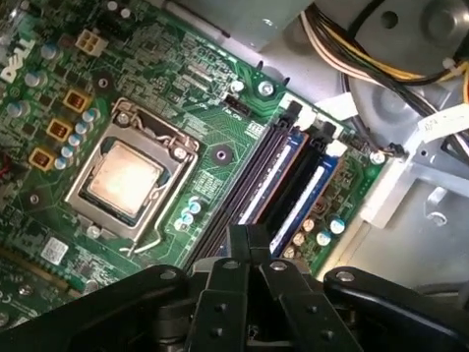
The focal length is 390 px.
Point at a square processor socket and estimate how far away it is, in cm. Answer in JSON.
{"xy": [126, 177], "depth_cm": 20.8}
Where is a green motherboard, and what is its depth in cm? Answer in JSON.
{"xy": [84, 82], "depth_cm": 20.9}
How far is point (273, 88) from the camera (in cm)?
21.1
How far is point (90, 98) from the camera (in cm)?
20.9
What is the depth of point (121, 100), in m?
0.206
